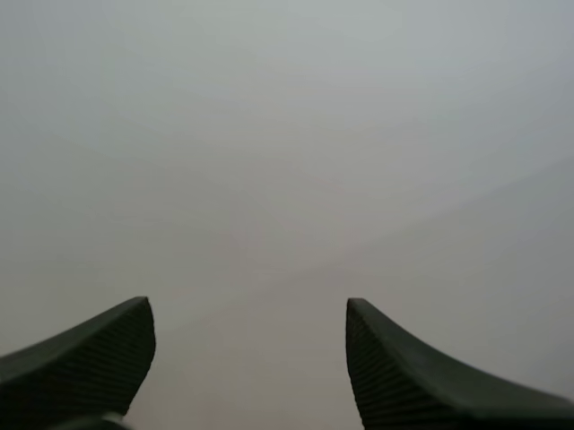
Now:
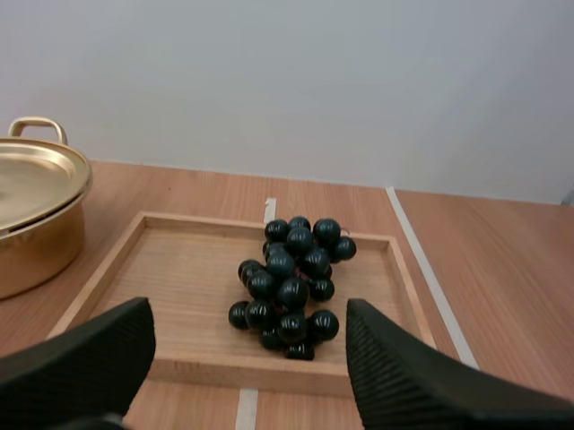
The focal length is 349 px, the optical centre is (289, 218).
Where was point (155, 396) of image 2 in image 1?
out of view
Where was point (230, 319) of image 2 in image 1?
out of view
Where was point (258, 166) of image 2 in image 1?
out of view
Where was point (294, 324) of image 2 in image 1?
out of view
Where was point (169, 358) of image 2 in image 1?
out of view
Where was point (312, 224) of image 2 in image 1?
out of view
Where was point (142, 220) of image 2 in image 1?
out of view
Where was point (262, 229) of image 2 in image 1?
out of view
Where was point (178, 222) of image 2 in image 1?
out of view
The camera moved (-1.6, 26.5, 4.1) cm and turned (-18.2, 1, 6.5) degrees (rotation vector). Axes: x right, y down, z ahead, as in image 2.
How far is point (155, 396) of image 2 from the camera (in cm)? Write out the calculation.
In image 1: out of view, so can't triangulate
Depth: about 21.8 cm
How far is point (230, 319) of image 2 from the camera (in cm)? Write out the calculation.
In image 1: out of view, so can't triangulate
Depth: about 24.2 cm
